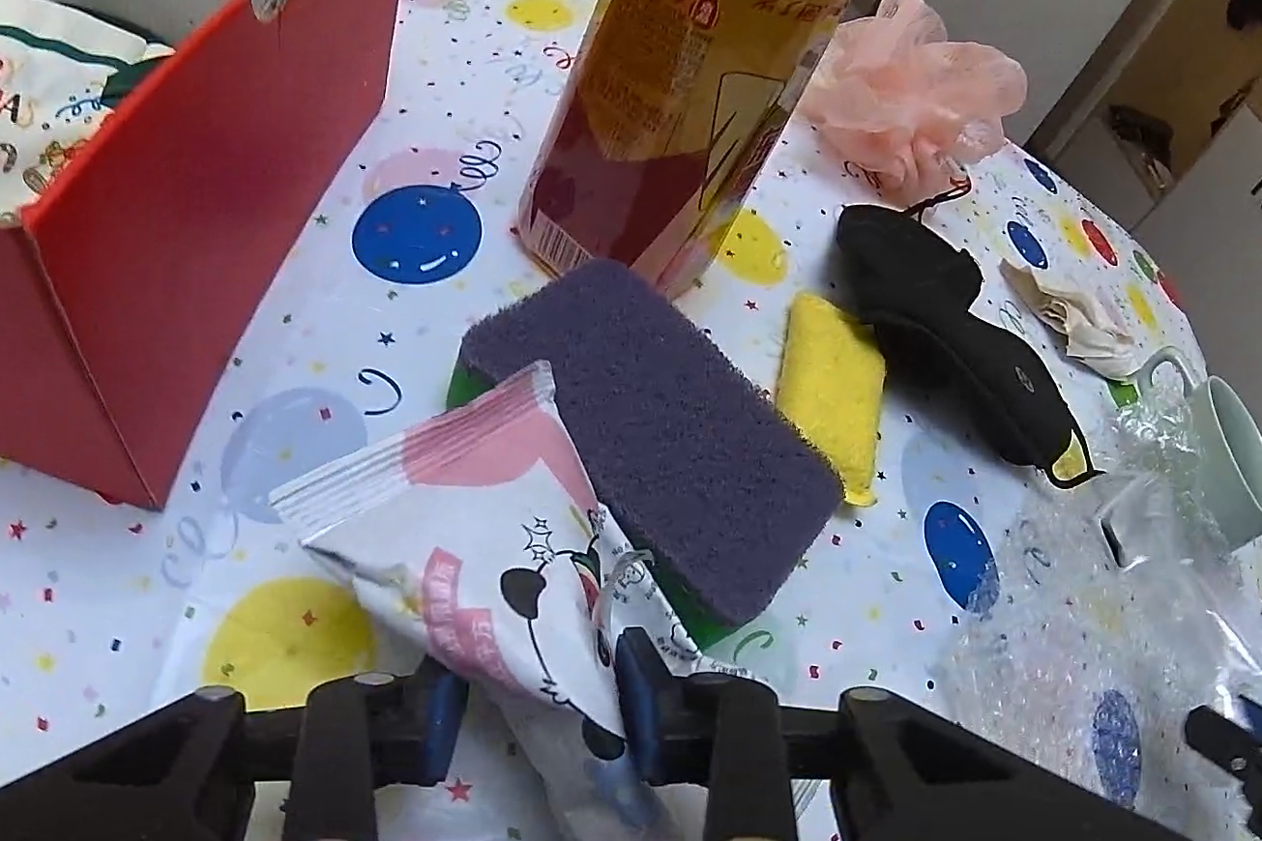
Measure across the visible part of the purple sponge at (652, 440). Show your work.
True size ≈ 10.5 cm
Edges: (513, 305), (789, 573)
Size in the image = √((789 − 513)² + (573 − 305)²) = 385 px
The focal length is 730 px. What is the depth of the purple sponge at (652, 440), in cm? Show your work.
Distance from the camera = focal length × true size / size in the image = 730 × 10.5 / 385 = 19.9 cm
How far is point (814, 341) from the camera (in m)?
0.247
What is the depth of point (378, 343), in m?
0.219
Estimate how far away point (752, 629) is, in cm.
20.2
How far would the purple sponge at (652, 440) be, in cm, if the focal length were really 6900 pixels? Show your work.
Distance from the camera = focal length × true size / size in the image = 6900 × 10.5 / 385 = 188.2 cm
